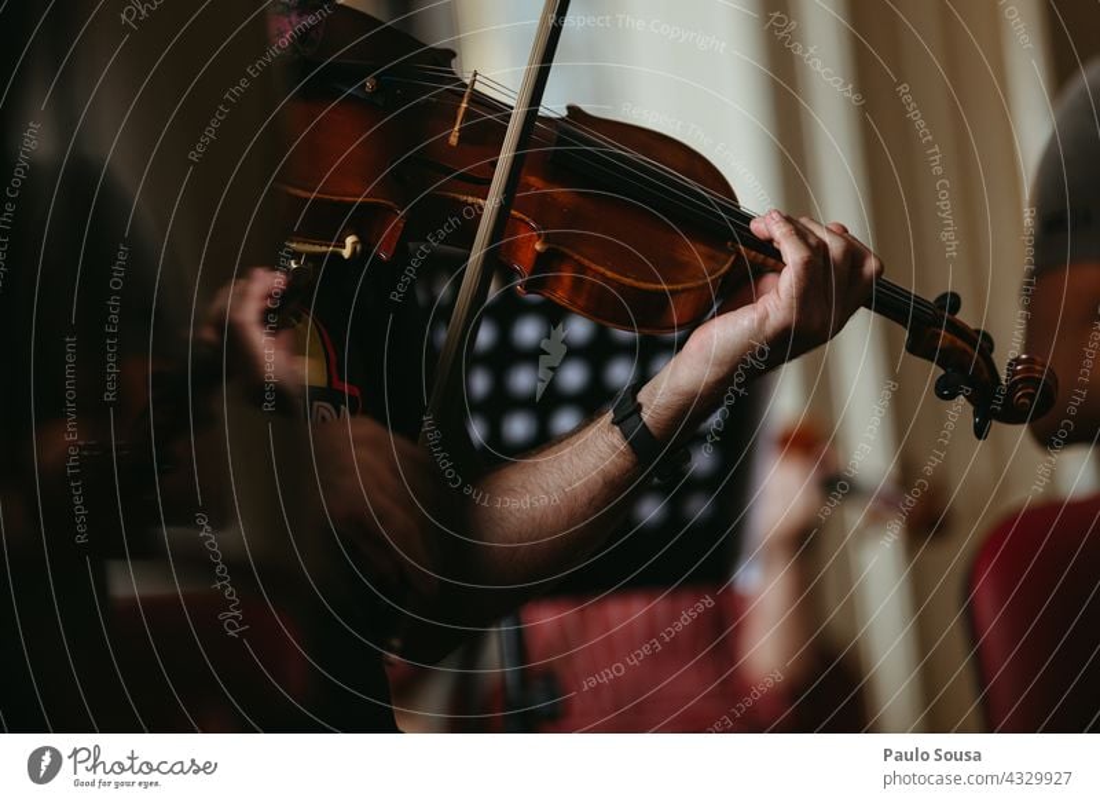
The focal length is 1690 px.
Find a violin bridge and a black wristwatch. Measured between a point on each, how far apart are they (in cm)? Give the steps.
Violin bridge: at (462, 112), depth ≈ 94.2 cm
Black wristwatch: at (646, 439), depth ≈ 97.1 cm
Gap across the image ≈ 21.1 cm
Depth gap = 97.1 - 94.2 = 2.9 cm
Distance = sqrt(gap across the image^2 + depth gap^2) = sqrt(21.1^2 + 2.9^2) = 21.3 cm
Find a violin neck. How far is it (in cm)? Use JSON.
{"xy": [714, 215], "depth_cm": 94.8}
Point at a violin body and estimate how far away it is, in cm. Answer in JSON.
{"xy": [550, 208], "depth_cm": 93.3}
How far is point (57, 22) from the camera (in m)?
1.002
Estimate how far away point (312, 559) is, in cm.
99.5
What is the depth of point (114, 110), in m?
0.999
